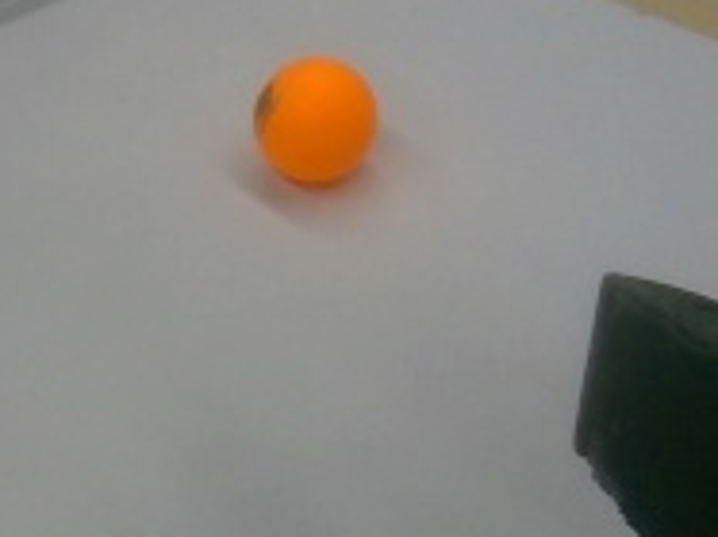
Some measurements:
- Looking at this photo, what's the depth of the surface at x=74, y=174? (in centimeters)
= 28.2
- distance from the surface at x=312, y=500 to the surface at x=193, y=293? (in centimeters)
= 7.5
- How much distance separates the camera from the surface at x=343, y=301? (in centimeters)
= 25.5
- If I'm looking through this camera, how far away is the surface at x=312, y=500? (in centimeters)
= 20.9
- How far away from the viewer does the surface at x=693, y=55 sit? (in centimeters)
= 36.7
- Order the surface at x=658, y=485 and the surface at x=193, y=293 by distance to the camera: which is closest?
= surface at x=658, y=485
